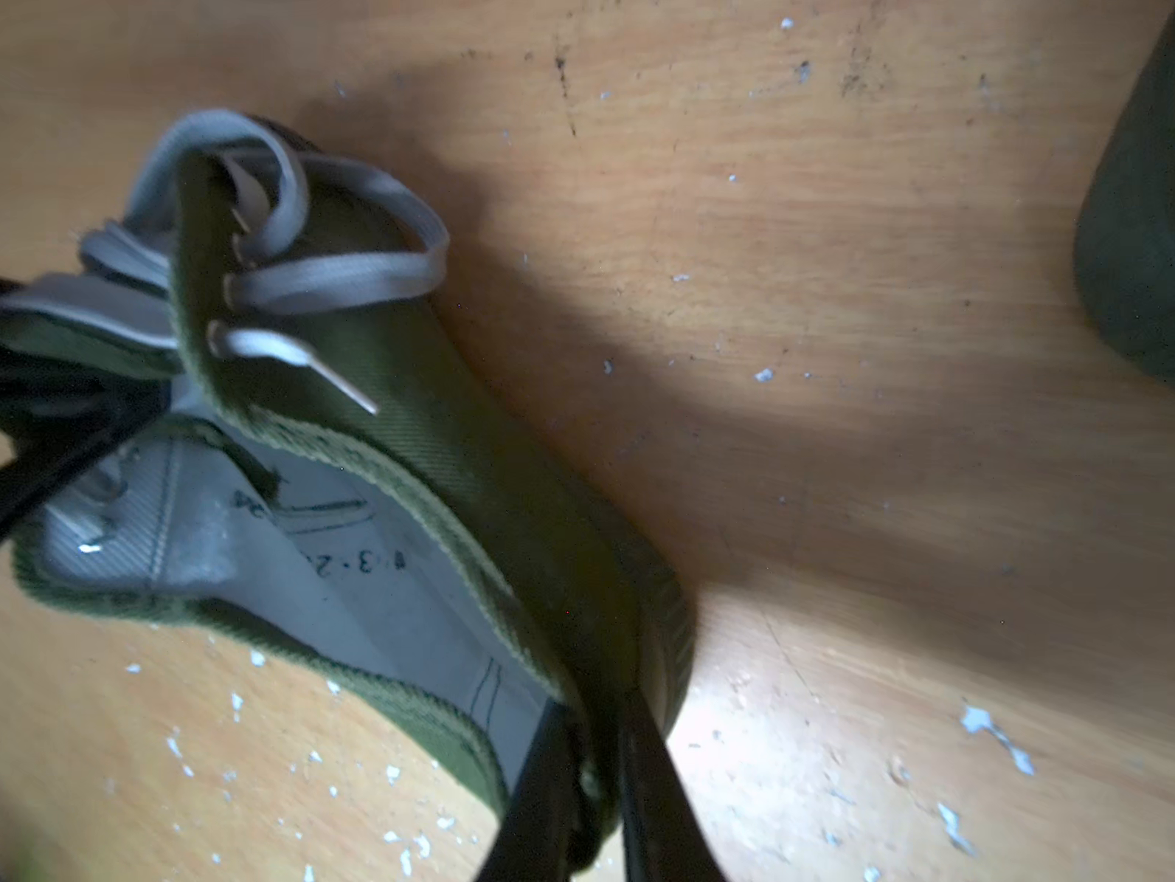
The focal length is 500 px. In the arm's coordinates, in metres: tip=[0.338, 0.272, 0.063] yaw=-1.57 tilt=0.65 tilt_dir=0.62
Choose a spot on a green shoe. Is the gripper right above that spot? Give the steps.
Green shoe: pixel (319, 410)
Going straight down, the gripper lands at: (585, 718)
Offset right in the image ≈ -0.064 m
Offset up in the image ≈ 0.057 m
Image right, in the arm's axes = (cos(yaw), sin(yaw)) = (cos(-1.57), sin(-1.57)) = (0.001, -1.000)
Image up, in the arm's axes = (-sin(yaw), cos(yaw)) = (1.000, 0.001)
Move = offset right × image right + offset up × image up = -0.064 × (0.001, -1.000) + 0.057 × (1.000, 0.001) = (0.057, 0.064) m
Target = tip + move = (0.338, 0.272) + (0.057, 0.064) = (0.395, 0.336) m
Distance to move = √(0.057² + 0.064²) = 0.086 m
Lined up (within 0.02 m)? 0.086 ≥ 0.02, so no
